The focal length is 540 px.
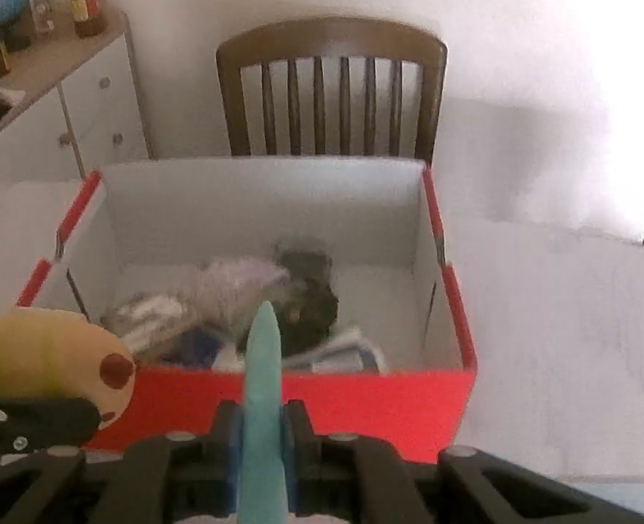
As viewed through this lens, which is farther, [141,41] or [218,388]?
[141,41]

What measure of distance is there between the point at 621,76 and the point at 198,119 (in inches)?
38.80

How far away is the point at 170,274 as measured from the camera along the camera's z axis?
1.603 feet

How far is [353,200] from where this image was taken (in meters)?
0.451

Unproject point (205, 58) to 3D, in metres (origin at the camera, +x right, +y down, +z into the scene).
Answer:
(-0.252, -0.459, 1.137)

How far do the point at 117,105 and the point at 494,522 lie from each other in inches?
46.70

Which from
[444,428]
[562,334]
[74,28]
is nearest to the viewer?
[444,428]

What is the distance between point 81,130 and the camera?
37.78 inches

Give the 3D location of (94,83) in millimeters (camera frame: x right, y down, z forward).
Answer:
(-449, -366, 985)

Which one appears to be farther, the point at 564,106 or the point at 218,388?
the point at 564,106

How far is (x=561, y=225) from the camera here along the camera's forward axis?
129.2 cm

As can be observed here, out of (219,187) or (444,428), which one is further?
(219,187)

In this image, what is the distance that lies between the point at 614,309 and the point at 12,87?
98.2 centimetres

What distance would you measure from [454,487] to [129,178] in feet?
1.361

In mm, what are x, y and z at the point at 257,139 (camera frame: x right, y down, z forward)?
(-137, -266, 1149)

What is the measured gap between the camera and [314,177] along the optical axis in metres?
0.438

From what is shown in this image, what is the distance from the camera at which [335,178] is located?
438 millimetres

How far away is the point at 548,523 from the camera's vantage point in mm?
63

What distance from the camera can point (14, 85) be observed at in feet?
2.771

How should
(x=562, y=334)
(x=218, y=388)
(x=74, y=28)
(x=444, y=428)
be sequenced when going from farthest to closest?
(x=74, y=28), (x=562, y=334), (x=444, y=428), (x=218, y=388)

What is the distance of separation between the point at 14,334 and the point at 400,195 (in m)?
0.337

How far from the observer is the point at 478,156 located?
3.968 feet

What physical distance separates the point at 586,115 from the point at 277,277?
3.232ft
